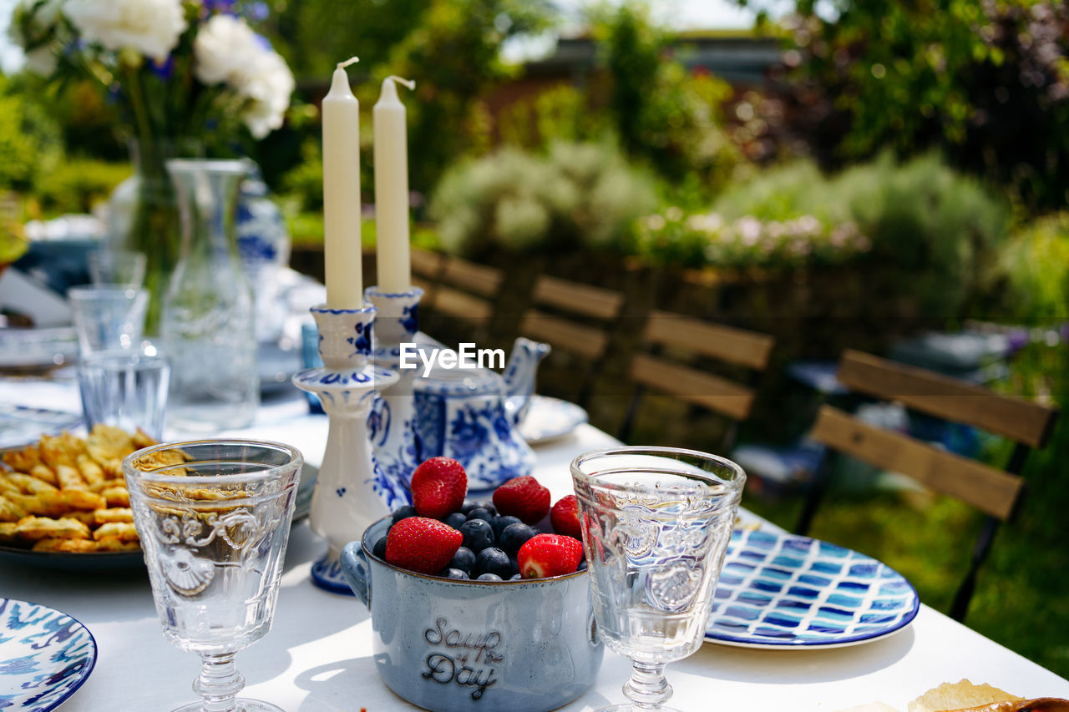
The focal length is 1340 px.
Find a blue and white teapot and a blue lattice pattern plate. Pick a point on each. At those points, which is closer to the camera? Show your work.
Blue and white teapot: pixel (479, 416), depth: about 110.5 cm
Blue lattice pattern plate: pixel (804, 596), depth: about 93.7 cm
Compare the depths: 93.7 < 110.5
Closer: blue lattice pattern plate
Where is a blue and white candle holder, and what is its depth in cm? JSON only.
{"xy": [347, 438], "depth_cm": 98.2}
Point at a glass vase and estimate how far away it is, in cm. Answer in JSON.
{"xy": [210, 305], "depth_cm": 136.0}
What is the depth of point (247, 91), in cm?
164.2
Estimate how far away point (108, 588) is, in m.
0.957
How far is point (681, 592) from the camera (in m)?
0.774
